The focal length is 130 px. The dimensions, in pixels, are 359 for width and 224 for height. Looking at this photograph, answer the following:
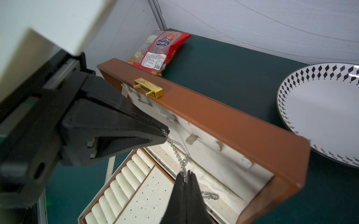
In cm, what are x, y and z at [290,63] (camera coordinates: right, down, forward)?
(30.6, -12.1, 36.3)

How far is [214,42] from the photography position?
521 millimetres

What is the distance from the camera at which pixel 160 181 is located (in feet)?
0.761

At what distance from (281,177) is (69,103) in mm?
123

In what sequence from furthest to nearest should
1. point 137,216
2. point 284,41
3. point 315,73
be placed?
point 284,41
point 315,73
point 137,216

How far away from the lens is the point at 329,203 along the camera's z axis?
7.94 inches

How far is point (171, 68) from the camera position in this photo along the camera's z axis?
0.503 meters

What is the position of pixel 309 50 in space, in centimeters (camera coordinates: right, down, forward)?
(33.6, -14.6, 33.5)

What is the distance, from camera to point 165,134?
0.121 metres

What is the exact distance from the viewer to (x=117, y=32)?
1.825 ft

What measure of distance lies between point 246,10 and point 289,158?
1.469 ft

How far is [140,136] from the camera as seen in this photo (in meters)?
0.103

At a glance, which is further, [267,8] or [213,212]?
[267,8]

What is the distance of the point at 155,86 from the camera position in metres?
0.110

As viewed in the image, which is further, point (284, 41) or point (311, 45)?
point (284, 41)

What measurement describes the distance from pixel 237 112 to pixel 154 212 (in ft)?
0.713

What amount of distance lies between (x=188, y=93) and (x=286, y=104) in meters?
0.288
